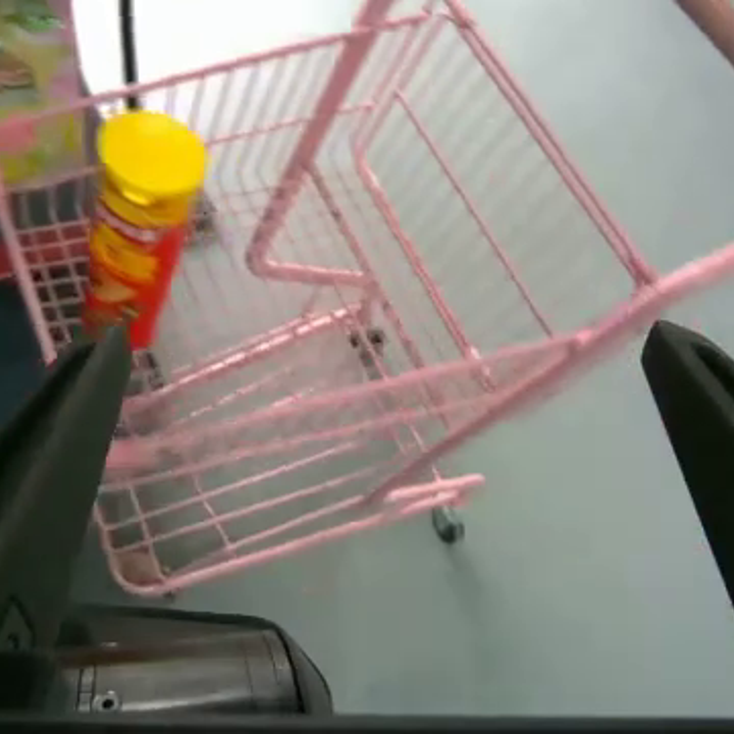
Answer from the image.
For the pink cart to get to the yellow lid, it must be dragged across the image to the left.
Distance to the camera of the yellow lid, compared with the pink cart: closer.
